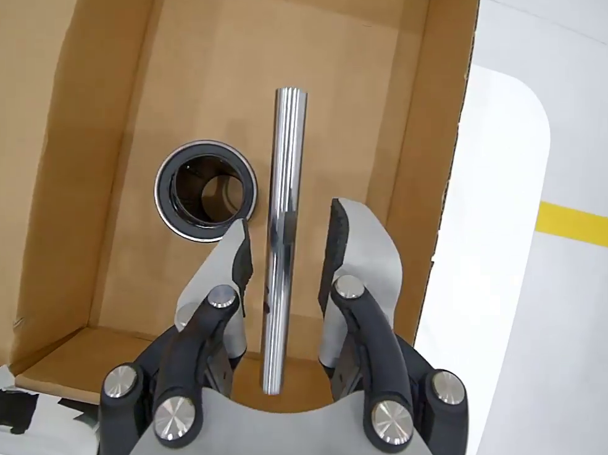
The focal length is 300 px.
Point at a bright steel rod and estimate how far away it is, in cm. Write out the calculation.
Position in the image: (284, 234)
Opposite edges: (273, 395), (291, 87)
Span in the image = √((291 − 273)² + (395 − 87)²) = 309 px
True span ≈ 13.9 cm
Depth = focal length × true span / span in the image = 300 × 13.9 / 309 = 13.5 cm
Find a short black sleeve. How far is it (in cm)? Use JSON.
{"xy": [205, 198], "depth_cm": 21.1}
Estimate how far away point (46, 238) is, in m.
0.17
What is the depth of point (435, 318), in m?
0.23
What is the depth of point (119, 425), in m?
0.06
